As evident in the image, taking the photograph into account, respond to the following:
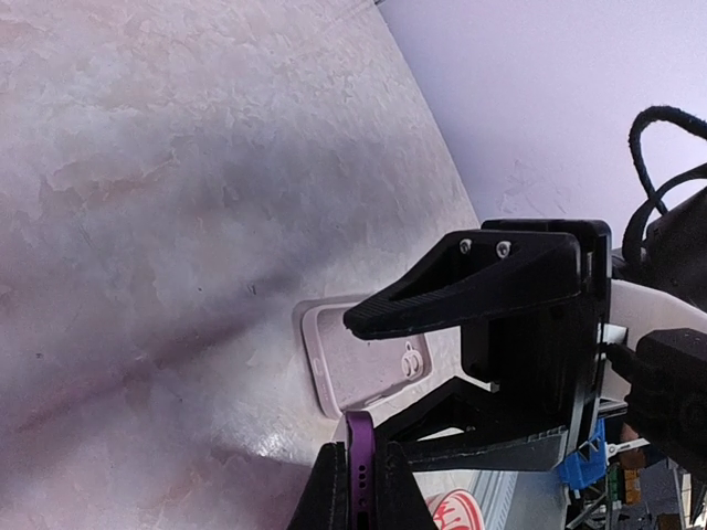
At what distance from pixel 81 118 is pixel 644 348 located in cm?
25.6

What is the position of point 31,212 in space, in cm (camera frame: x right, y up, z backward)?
(-13.7, 2.3, -12.5)

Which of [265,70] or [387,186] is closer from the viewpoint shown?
[265,70]

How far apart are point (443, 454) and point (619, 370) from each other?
0.072 metres

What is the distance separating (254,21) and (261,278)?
24.2 centimetres

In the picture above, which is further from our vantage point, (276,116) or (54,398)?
(276,116)

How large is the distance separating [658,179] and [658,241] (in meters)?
0.585

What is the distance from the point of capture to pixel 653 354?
9.4 cm

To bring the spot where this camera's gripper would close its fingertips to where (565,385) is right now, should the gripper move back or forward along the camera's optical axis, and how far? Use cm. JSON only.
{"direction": "forward", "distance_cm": 4.2}

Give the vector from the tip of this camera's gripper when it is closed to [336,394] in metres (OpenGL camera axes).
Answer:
(-0.013, -0.033, -0.151)

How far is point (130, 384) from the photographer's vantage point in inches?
5.70

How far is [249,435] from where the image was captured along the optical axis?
0.186 metres

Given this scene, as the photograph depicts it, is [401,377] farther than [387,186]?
No

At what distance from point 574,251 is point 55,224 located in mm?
206

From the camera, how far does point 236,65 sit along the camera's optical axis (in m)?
0.263

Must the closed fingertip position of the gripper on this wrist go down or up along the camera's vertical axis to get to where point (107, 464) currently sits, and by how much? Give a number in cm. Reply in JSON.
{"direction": "down", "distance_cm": 3.1}

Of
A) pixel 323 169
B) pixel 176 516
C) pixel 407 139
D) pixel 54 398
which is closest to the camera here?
pixel 54 398

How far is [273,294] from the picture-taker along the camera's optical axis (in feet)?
0.764

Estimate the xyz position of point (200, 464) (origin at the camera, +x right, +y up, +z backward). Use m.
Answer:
(-0.073, -0.094, -0.158)

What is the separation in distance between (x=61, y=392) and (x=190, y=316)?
0.250 ft

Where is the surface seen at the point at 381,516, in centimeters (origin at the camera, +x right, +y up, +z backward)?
(0.5, -4.7, -6.3)

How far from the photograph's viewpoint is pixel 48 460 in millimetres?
103

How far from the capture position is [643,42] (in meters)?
0.490

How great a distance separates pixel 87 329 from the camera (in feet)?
0.446

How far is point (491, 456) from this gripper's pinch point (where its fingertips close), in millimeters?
65

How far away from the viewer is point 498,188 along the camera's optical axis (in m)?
0.721

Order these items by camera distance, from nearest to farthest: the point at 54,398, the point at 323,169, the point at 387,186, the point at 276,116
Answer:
the point at 54,398 < the point at 276,116 < the point at 323,169 < the point at 387,186
